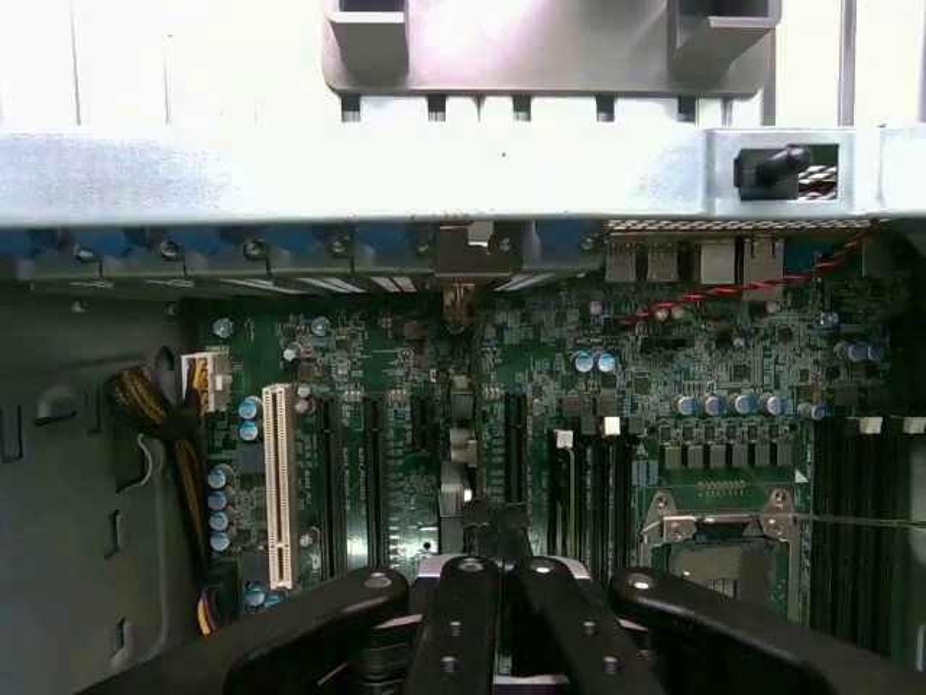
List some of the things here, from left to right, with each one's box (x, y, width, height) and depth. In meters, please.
gray metal bracket: [16, 243, 85, 39], 0.134 m
gray metal bracket: [101, 229, 86, 50], 0.135 m
black wire bundle: [104, 365, 107, 216], 0.176 m
gray metal bracket: [185, 240, 84, 38], 0.137 m
green circuit board: [192, 275, 717, 345], 0.254 m
gray metal bracket: [266, 226, 90, 52], 0.137 m
gray metal bracket: [353, 224, 84, 51], 0.139 m
gray metal bracket: [434, 223, 85, 61], 0.141 m
gray metal bracket: [521, 222, 82, 50], 0.141 m

